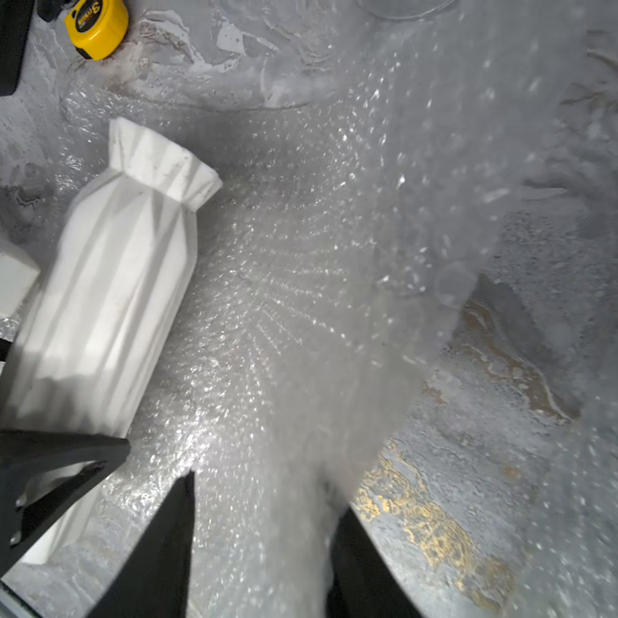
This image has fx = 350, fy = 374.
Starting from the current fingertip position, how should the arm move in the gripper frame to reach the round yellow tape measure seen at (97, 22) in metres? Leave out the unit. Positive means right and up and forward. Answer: -0.151, 0.161, 0.321
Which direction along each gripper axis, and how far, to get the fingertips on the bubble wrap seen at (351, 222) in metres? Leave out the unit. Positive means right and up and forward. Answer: 0.059, 0.030, 0.170
